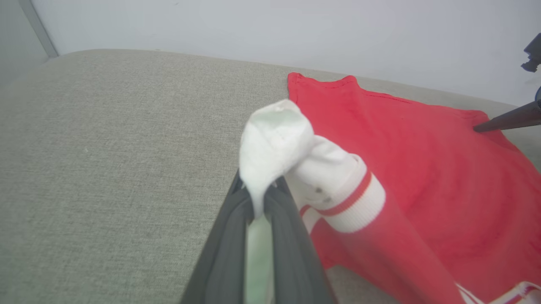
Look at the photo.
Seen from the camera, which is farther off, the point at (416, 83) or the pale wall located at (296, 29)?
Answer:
point at (416, 83)
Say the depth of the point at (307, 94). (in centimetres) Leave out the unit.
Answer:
30.2
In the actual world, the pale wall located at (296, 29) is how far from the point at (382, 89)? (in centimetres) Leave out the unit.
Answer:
26.0
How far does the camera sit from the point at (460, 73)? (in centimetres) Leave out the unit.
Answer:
57.9
